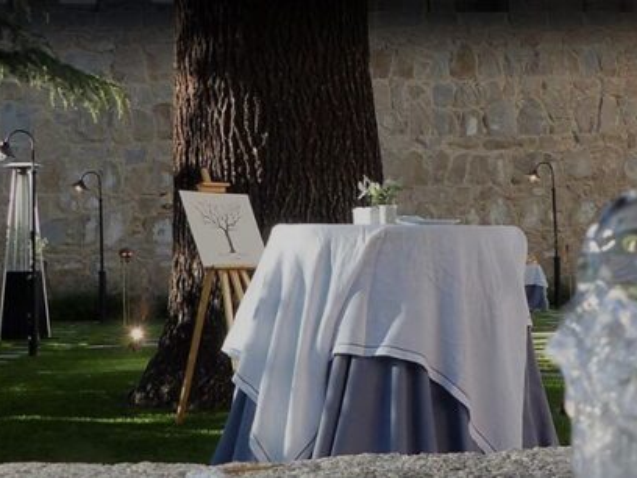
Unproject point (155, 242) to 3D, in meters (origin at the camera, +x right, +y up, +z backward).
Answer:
(-1.48, -0.04, -15.48)

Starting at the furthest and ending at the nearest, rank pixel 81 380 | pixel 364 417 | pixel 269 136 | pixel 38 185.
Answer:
pixel 38 185
pixel 81 380
pixel 269 136
pixel 364 417

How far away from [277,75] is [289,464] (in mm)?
3282

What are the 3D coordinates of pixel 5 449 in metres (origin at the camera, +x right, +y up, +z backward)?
(-0.97, -0.65, -5.28)

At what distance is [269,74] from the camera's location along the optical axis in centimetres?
615

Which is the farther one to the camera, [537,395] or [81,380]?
[81,380]

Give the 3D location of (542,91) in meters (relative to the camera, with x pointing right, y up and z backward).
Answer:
(2.10, 1.38, -15.86)

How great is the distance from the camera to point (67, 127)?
15.4 metres

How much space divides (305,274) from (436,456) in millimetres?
1196

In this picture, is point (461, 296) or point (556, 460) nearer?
point (556, 460)

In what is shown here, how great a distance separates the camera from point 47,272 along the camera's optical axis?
15.4 metres

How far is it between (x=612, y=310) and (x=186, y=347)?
4699mm

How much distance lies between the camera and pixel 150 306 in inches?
604

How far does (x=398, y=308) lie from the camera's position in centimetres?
406

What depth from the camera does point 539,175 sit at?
52.2ft

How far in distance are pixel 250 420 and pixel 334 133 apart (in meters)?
2.03

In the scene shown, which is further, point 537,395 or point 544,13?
point 544,13

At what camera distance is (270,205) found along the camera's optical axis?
20.3 ft

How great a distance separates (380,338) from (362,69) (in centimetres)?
246

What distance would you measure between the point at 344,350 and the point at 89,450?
1426 mm

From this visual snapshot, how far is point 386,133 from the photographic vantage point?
51.7 feet

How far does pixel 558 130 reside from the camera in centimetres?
1586

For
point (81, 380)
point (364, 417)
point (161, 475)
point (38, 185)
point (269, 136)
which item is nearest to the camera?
point (161, 475)
